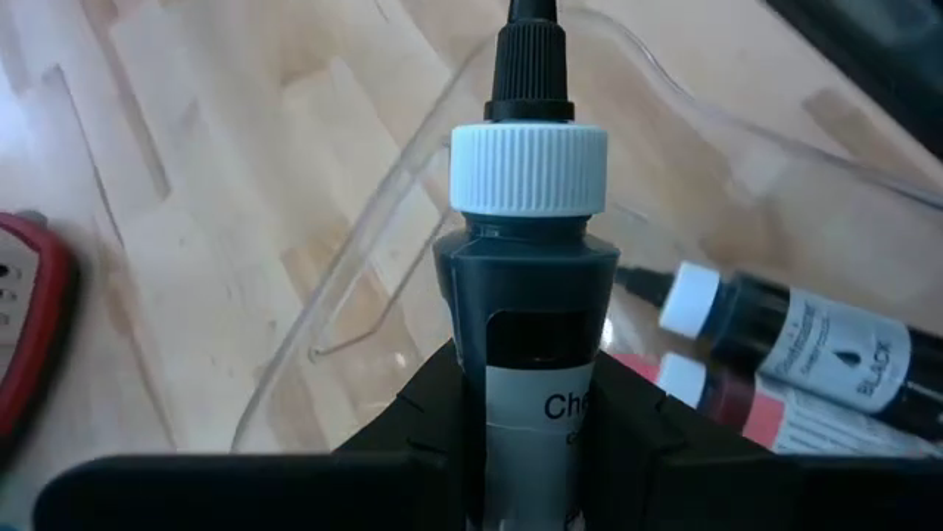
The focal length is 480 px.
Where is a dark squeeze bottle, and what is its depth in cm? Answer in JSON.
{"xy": [525, 270], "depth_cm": 6.7}
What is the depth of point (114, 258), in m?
0.285
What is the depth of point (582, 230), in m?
0.072
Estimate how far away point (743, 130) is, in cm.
21.4
